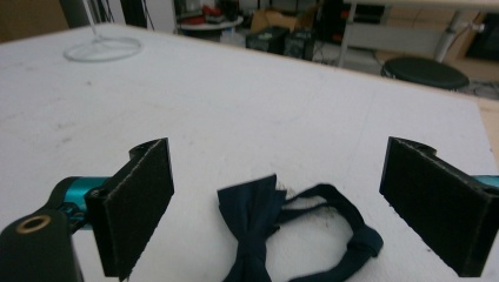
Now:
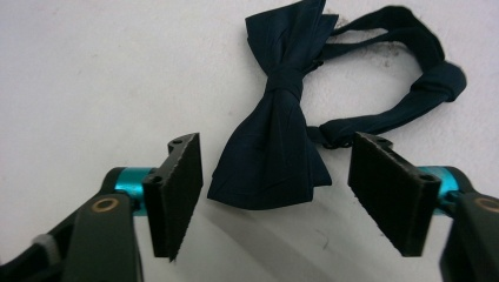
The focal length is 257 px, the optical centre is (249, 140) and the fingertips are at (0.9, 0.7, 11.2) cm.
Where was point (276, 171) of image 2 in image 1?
out of view
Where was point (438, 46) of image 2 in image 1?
[358, 214]
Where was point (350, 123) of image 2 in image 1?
[308, 281]
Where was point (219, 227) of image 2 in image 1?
out of view
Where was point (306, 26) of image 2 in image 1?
[265, 201]
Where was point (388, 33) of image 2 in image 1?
[324, 203]
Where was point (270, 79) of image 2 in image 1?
[240, 245]
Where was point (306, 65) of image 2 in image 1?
[267, 231]
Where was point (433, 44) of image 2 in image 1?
[355, 212]
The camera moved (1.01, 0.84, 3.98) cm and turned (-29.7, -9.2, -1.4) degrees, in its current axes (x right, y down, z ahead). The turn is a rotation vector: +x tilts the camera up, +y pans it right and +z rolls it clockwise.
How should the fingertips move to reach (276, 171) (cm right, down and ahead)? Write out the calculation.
Match in image 1: out of view, so can't triangulate
Depth by eye: about 10.4 cm
Right of the camera = (x - centre x) * depth / focal length = (276 - 249) * 10.4 / 257 = 1.1 cm
Down from the camera = (y - centre y) * depth / focal length = (171 - 140) * 10.4 / 257 = 1.3 cm
From the fingertips = (right, down, depth) - fingertips = (1.1, 1.3, 10.4) - (0.9, 0.7, 11.2) = (0.2, 0.6, -0.8) cm
Between the fingers? yes
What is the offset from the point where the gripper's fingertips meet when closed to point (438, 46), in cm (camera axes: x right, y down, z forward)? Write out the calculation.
Match in image 1: (358, 214)
Lens distortion: small, but there's too little parallax to triangulate reliably
Depth by eye: about 12.3 cm
Right of the camera: about 9.2 cm
Down from the camera: about -4.6 cm
From the fingertips = (right, down, depth) - fingertips = (9.2, -4.6, 12.3) - (0.9, 0.7, 11.2) = (8.3, -5.3, 1.1) cm
Between the fingers? no
